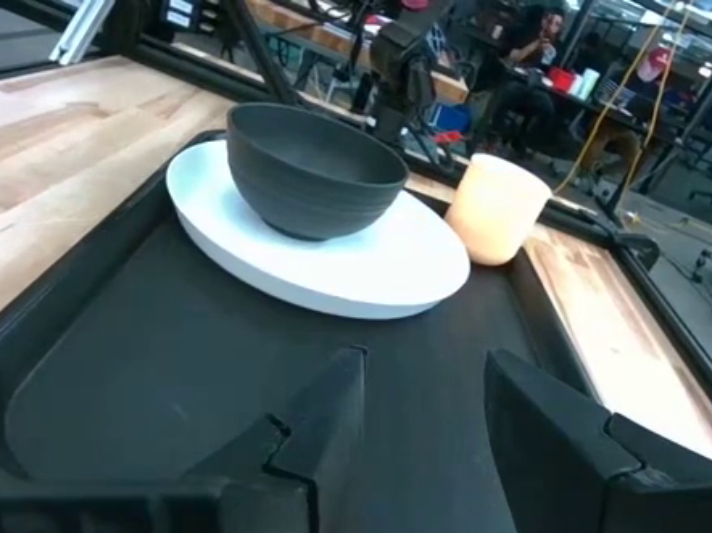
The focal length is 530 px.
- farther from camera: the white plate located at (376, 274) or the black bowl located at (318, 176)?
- The white plate
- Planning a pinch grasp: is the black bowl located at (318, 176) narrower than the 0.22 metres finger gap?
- Yes
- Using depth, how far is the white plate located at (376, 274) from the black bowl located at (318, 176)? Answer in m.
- 0.106 metres
